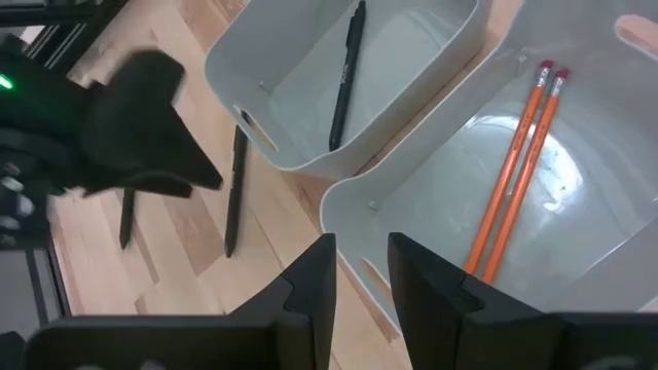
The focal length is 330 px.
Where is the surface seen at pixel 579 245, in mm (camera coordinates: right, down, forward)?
(159, 37, 210)

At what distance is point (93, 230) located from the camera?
0.411m

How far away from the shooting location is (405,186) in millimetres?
261

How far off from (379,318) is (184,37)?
0.389 meters

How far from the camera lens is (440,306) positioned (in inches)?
2.63

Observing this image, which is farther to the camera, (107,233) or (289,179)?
(107,233)

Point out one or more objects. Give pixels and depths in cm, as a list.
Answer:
- pencil bin (595, 226): 20.8 cm

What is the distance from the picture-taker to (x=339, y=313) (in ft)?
0.874

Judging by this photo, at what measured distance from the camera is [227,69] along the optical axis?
27.9 cm

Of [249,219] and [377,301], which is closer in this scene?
[377,301]

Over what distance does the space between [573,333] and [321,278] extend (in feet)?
0.155

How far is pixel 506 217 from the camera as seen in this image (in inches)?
8.78

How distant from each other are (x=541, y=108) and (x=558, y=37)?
0.150 feet

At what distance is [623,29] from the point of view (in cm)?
17.7

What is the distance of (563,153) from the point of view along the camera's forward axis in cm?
22.1

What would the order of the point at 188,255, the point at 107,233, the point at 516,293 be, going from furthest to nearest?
the point at 107,233 → the point at 188,255 → the point at 516,293

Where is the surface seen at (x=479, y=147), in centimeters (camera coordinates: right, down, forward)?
(11.0, -2.9, 24.4)

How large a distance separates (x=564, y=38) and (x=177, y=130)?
25.5cm
